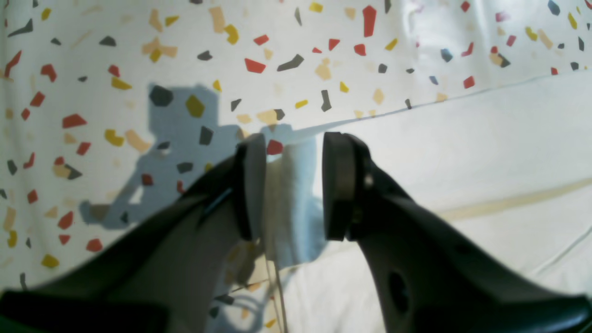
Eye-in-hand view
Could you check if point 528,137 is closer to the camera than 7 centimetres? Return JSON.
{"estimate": false}
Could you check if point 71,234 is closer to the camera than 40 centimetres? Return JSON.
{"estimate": true}
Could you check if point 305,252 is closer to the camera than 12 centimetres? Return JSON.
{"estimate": false}
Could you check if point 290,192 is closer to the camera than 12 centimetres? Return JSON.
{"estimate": false}
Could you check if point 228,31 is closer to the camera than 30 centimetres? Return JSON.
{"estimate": true}
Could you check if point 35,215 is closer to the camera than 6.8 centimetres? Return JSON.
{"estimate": false}
